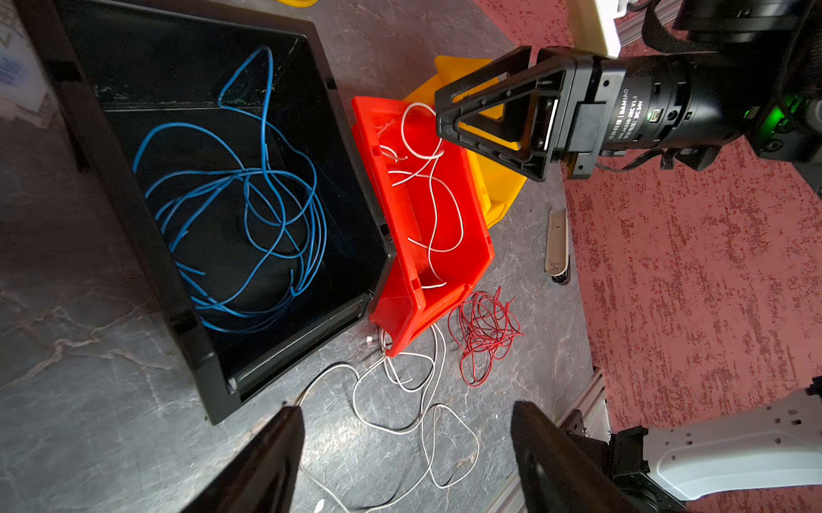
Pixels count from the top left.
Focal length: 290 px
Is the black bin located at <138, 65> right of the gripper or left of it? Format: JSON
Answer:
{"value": "left"}
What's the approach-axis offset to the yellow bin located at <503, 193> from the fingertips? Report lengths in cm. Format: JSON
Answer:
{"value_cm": 31.9}
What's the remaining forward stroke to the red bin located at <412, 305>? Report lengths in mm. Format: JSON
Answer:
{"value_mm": 105}
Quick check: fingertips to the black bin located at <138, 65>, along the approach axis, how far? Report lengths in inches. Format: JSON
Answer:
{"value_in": 4.0}
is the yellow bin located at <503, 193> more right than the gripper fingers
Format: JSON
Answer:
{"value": true}
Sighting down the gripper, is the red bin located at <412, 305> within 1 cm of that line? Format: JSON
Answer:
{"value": false}
